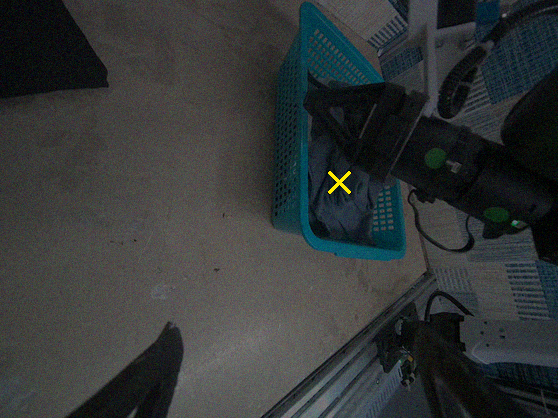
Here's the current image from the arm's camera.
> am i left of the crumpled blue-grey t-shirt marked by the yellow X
yes
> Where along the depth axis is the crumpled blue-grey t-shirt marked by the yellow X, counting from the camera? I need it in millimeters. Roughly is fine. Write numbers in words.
three hundred twenty-eight millimetres
